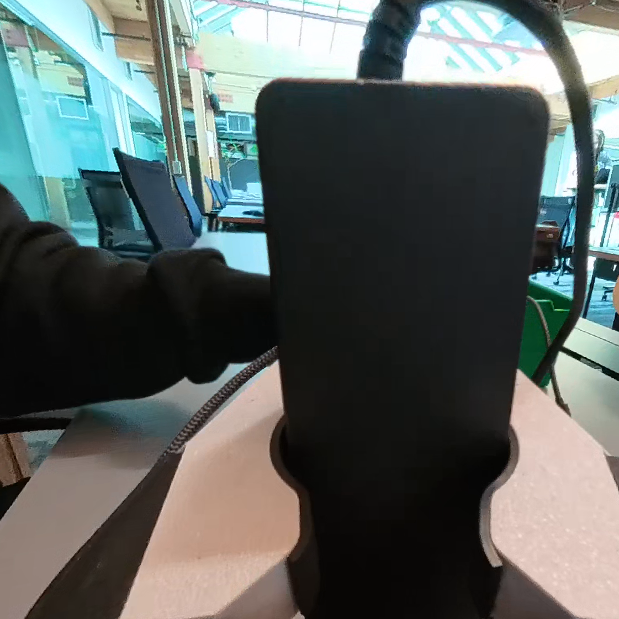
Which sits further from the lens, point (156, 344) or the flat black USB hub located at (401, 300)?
Point (156, 344), I'd say.

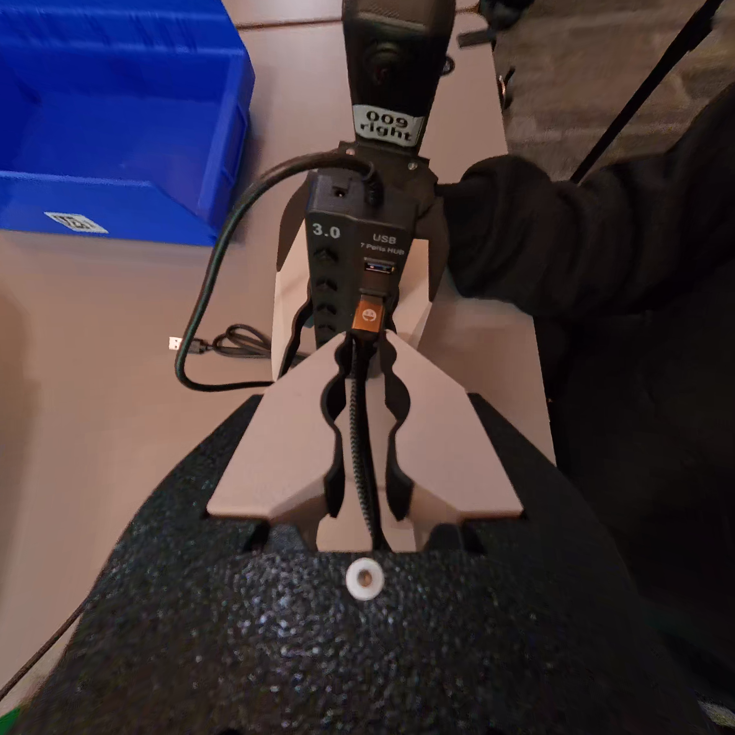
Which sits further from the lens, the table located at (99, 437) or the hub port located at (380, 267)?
The table, I'd say.

